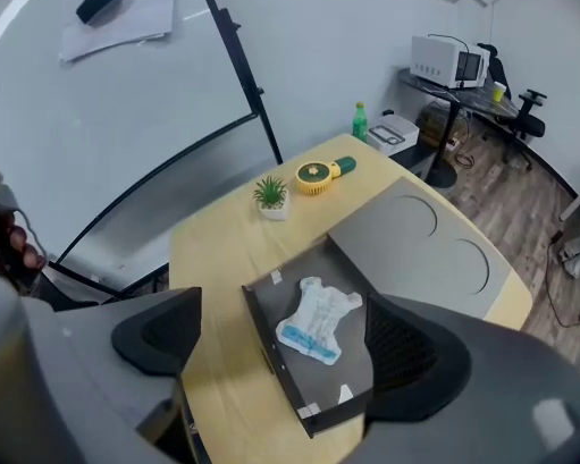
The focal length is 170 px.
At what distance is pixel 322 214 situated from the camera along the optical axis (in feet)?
1.11

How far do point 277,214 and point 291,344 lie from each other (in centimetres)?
22.4

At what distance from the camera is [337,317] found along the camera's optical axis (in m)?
0.21

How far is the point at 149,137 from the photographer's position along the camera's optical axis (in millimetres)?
363

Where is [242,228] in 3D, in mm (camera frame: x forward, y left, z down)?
(376, 107, -7)

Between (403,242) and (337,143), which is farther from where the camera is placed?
(337,143)

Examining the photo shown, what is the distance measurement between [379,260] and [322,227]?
0.424 ft

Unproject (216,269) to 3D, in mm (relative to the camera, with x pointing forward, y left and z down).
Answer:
(339, 152, 80)

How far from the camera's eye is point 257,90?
0.40 m

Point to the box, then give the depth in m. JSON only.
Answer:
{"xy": [263, 338], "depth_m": 0.219}

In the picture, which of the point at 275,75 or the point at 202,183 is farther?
the point at 202,183

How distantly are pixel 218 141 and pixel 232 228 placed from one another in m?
0.60

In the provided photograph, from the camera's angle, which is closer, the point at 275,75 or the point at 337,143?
the point at 337,143

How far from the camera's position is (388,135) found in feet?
2.06

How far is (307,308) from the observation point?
0.755 ft

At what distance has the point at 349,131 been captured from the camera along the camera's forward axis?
1013 mm

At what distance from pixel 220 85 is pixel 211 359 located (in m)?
0.63

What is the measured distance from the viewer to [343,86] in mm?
752
